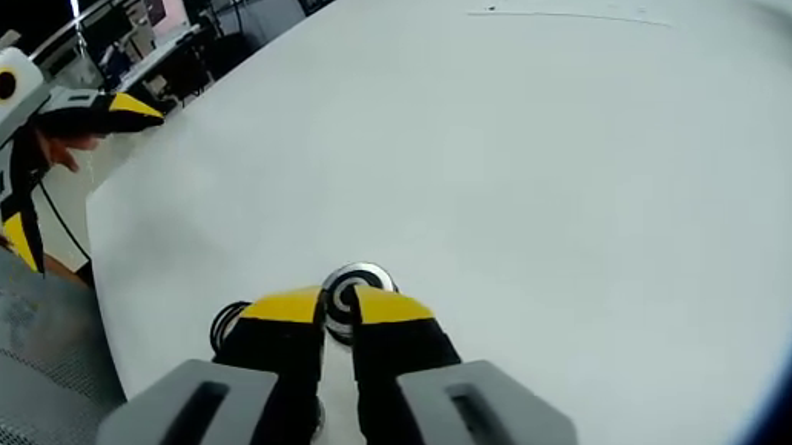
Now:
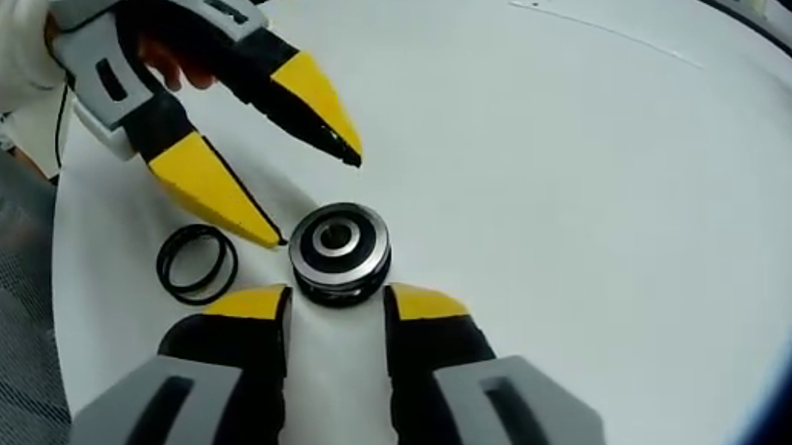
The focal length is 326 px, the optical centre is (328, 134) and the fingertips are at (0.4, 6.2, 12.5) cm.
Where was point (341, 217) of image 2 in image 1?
[353, 276]
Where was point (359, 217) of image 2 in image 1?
[363, 272]
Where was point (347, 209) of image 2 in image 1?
[355, 269]
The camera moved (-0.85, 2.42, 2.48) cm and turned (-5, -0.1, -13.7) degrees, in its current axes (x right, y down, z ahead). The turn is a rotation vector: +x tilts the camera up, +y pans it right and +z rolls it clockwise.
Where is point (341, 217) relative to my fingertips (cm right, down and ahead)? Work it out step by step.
In image 1: (353, 276)
Lens distortion: too large to triangulate
Estimated depth ≈ 13.3 cm
Right of the camera = (x - centre x) * depth / focal length = (341 - 328) * 13.3 / 326 = 0.5 cm
Down from the camera = (y - centre y) * depth / focal length = (217 - 134) * 13.3 / 326 = 3.4 cm
Offset = (right, down, depth) - fingertips = (0.5, 3.4, 13.3) - (0.4, 6.2, 12.5) = (0.1, -2.8, 0.8) cm
Would closing now pinch that exact spot? no
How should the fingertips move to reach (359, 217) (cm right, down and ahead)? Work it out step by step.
In image 1: (363, 272)
Lens distortion: too large to triangulate
Estimated depth ≈ 13.2 cm
Right of the camera = (x - centre x) * depth / focal length = (359 - 328) * 13.2 / 326 = 1.3 cm
Down from the camera = (y - centre y) * depth / focal length = (217 - 134) * 13.2 / 326 = 3.4 cm
Offset = (right, down, depth) - fingertips = (1.3, 3.4, 13.2) - (0.4, 6.2, 12.5) = (0.9, -2.8, 0.7) cm
Would closing now pinch that exact spot? no
